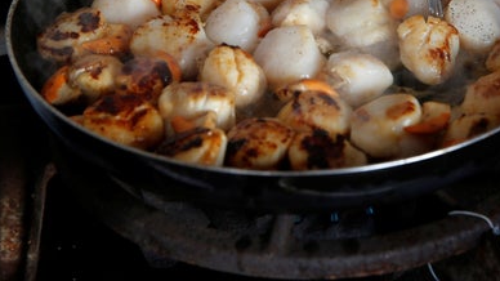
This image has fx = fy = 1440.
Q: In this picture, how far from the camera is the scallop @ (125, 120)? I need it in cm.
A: 78.8 cm
